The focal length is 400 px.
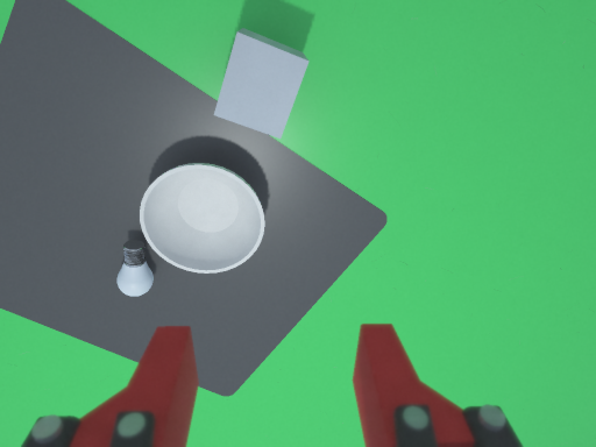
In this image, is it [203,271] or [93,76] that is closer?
[93,76]

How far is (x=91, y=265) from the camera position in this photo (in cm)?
35.4

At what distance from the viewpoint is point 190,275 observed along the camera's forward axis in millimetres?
365

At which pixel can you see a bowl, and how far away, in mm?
[201,218], 333 mm

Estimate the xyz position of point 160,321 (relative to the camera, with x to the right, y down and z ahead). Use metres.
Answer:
(-0.136, 0.097, 0.389)

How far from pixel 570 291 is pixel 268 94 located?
36.9 centimetres

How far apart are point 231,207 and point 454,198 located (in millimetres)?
193

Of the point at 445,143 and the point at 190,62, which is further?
the point at 445,143

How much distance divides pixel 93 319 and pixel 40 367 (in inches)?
3.63

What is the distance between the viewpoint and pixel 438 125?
1.024 feet

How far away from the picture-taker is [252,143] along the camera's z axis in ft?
1.016

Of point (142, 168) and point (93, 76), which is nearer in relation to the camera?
point (93, 76)

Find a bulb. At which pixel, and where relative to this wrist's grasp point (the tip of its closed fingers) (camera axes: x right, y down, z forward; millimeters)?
(134, 270), offset (-131, 4, 226)

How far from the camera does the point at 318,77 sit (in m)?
0.290

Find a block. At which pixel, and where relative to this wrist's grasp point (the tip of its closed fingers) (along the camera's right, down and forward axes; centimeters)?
(261, 83), offset (-1.6, -12.0, 13.4)

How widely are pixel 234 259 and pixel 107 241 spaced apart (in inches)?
4.50

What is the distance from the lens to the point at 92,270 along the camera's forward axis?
35.6 centimetres

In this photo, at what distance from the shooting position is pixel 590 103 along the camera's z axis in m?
0.311

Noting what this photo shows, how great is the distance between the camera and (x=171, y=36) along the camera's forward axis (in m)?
0.271

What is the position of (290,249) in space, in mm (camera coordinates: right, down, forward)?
(-7, 24, 358)
